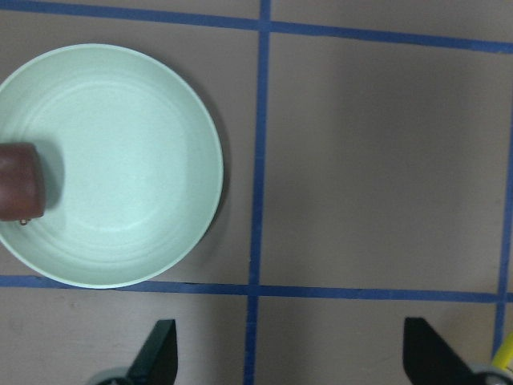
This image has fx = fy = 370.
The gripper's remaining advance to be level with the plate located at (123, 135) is 17.5 cm.
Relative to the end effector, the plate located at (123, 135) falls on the left.
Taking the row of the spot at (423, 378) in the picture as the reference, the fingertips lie above it.
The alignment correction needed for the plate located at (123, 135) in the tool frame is 13.1 cm left and 9.0 cm up.
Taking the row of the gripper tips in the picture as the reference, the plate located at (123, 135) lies above it.
